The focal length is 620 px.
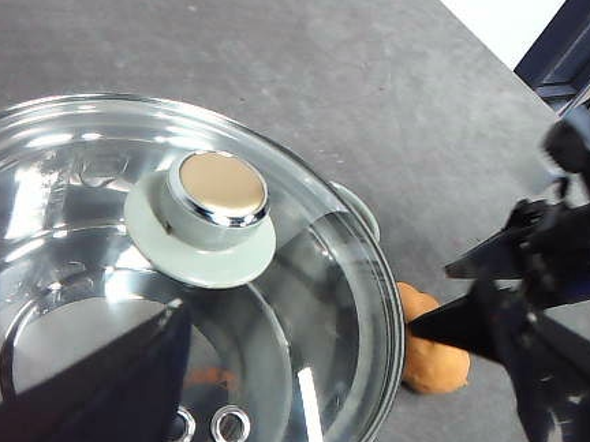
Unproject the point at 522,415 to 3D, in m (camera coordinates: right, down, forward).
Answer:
(0.044, 0.038, 0.120)

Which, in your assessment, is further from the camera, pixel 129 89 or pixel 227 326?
pixel 129 89

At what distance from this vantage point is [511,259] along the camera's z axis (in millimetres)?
403

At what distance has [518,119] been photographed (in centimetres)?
90.0

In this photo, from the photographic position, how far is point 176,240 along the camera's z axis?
10.44 inches

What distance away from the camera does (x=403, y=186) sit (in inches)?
26.21

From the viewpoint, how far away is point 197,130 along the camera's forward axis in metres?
0.378

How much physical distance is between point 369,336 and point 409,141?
0.445 meters

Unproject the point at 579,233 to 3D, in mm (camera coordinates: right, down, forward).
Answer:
(170, 8, 359)

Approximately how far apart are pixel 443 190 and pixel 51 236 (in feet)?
1.480

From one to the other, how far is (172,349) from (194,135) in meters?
0.269

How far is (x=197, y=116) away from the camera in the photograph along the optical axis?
0.379m

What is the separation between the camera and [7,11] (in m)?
0.588

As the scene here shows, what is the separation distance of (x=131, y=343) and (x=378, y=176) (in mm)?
563

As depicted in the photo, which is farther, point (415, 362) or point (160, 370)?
point (415, 362)

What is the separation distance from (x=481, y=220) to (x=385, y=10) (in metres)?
0.441

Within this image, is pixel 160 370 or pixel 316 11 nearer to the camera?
pixel 160 370

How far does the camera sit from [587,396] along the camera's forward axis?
94 millimetres

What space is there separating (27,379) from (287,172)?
0.182m

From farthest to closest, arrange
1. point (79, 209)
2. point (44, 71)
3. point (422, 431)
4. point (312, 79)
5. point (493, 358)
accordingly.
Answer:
point (312, 79)
point (44, 71)
point (422, 431)
point (493, 358)
point (79, 209)

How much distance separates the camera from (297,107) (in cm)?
68.2

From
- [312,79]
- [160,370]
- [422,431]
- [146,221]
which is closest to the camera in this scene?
[160,370]

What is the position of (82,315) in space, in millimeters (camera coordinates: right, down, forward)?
(-125, 56, 383)
